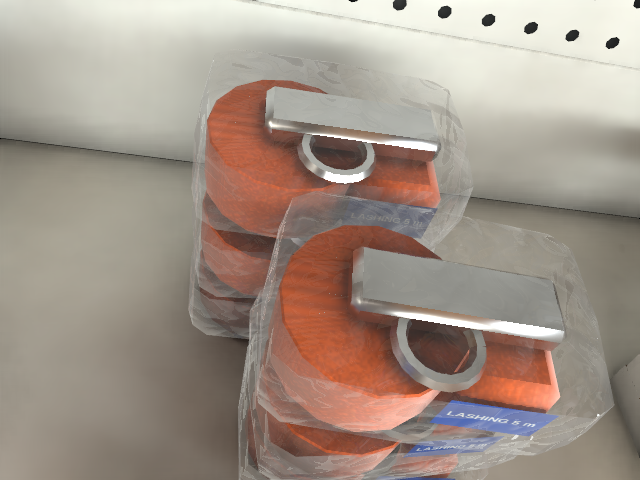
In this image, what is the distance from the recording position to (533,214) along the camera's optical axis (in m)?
0.556

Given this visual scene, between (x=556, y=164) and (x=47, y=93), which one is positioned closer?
(x=47, y=93)

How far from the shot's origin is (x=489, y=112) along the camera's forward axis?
0.467 metres

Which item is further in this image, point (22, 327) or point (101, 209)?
point (101, 209)

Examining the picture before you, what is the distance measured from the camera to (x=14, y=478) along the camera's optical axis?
0.327m

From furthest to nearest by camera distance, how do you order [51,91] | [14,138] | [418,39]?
[14,138], [51,91], [418,39]

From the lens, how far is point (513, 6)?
1.292 feet

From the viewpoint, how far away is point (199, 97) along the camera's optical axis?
449mm

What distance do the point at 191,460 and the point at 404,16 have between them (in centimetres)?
33.6

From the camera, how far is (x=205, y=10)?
38.9 cm

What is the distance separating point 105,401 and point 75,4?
27.2 centimetres

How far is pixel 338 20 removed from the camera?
0.397 meters

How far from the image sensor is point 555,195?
552 millimetres

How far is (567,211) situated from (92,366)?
1.531ft

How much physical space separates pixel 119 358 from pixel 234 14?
0.254m

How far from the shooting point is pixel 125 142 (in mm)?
485

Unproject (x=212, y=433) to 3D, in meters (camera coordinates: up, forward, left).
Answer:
(-0.128, 0.365, 0.071)

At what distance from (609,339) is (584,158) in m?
0.165

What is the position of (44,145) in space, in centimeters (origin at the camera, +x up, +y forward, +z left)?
(8.3, 48.4, 24.1)

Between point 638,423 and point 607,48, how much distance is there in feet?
0.937

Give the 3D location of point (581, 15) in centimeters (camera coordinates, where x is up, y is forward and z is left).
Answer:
(16.2, 40.0, -18.9)

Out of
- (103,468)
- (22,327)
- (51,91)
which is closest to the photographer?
(103,468)
